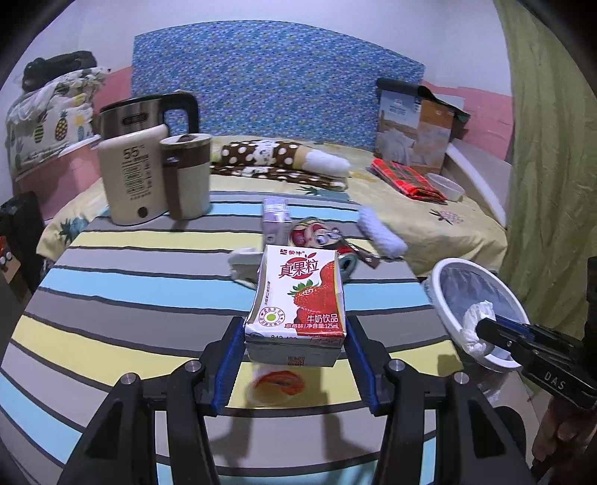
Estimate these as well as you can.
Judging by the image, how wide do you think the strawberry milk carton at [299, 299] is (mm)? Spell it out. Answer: forty-seven millimetres
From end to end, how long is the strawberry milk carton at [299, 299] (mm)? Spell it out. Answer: seventy millimetres
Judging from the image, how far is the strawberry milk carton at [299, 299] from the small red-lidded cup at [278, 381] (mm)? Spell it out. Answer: seventy millimetres
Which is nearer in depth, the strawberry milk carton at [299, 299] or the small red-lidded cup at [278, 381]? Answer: the strawberry milk carton
